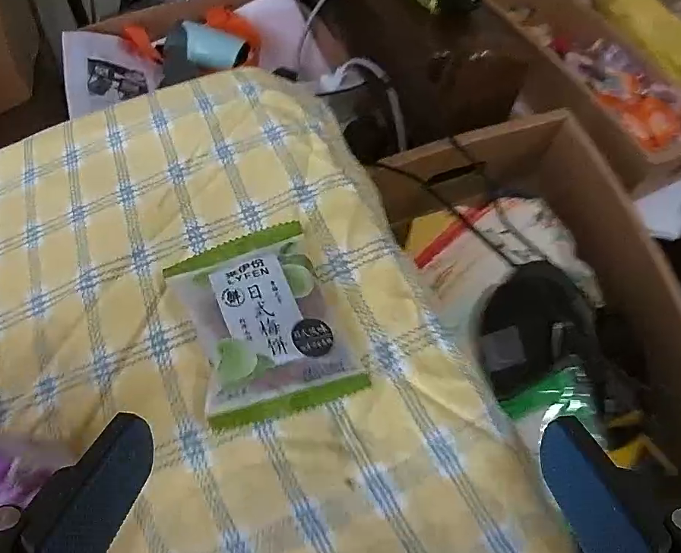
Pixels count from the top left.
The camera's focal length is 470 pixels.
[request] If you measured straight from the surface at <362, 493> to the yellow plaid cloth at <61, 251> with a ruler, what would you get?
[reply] ~7.3 in
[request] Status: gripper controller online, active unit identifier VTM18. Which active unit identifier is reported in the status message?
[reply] The identifier is VTM18.
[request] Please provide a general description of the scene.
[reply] A small packaged item lies on a surface covered with a checked cloth, with the dark tips of a gripper visible at the lower edges of the image. Beside the surface are open cardboard boxes holding assorted items, including a dark object and colourful packaging. Papers, cables and other objects are visible in the background.
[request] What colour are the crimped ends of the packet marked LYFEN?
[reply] The crimped ends of the packet are green.
